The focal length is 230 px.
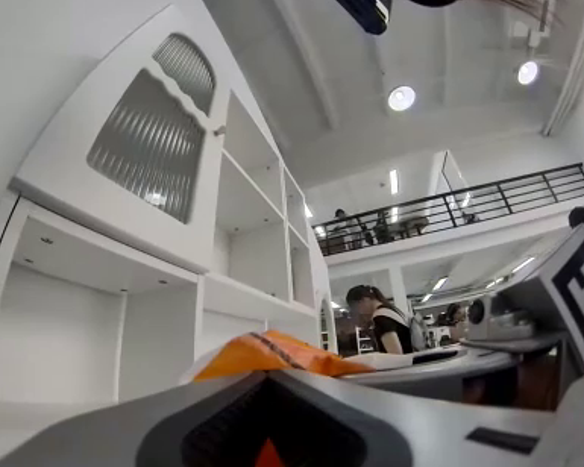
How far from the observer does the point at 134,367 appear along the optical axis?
0.318m

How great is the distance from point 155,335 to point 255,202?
1.710 feet

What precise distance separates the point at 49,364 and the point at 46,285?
146mm

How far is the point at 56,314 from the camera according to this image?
265mm

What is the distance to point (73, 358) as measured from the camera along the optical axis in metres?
0.264

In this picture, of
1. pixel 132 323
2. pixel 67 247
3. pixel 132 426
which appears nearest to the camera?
pixel 132 426

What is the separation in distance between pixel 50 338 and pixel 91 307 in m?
0.105

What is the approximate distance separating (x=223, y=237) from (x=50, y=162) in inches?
28.43

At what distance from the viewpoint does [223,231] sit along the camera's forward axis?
0.880 meters

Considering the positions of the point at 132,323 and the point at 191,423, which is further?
the point at 132,323

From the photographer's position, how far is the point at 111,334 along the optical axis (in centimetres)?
35.6

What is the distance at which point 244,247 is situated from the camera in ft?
2.854

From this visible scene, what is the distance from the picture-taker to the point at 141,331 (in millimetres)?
347

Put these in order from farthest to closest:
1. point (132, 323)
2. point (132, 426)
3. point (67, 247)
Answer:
point (132, 323) > point (67, 247) > point (132, 426)

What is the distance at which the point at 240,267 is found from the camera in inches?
33.00

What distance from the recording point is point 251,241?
34.38 inches

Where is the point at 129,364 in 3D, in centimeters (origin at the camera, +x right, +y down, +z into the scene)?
(-30.7, 25.1, 32.5)

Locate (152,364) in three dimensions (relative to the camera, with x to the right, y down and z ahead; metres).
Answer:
(-0.236, 0.226, 0.306)

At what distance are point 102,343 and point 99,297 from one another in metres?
0.097

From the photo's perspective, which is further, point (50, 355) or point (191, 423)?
point (50, 355)

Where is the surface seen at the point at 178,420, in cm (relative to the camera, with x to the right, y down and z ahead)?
(-3.5, 6.1, 5.3)

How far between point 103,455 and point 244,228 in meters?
0.869
